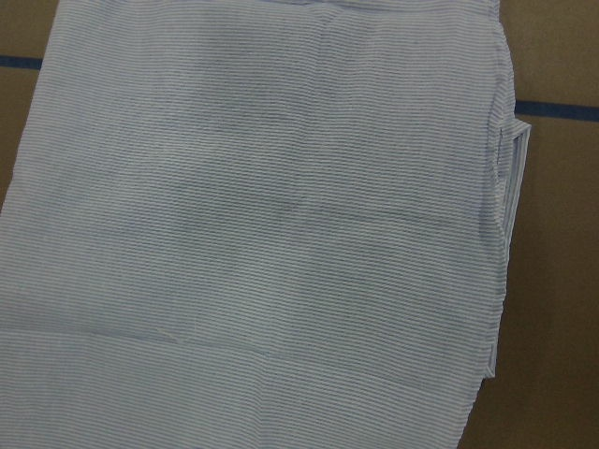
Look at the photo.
Tell me how far into the scene pixel <240, 123> sits, measured from the camera. Use metres. Round it.

0.30 metres

Tell me how far into the scene pixel <136, 276> sits, measured from the camera. Use metres. Round it.

0.30 metres

Find the distance between pixel <95, 188> and the camera. Use metres. Round it.

0.31 metres

How far apart are pixel <144, 101> and pixel <240, 123> in real space, point to point in metres? Round it.

0.08 metres

How far do you reckon pixel <287, 77> is from pixel <136, 276> in metres? Round it.

0.18 metres

What is the distance between the camera and pixel <144, 101> in metres? Round it.

0.32 metres

need distance pixel <534, 256> to pixel <95, 188>
Use metres. Round it.

0.30 metres

In this picture, how far from the camera is pixel <311, 305> in metres? Round it.

0.27 metres

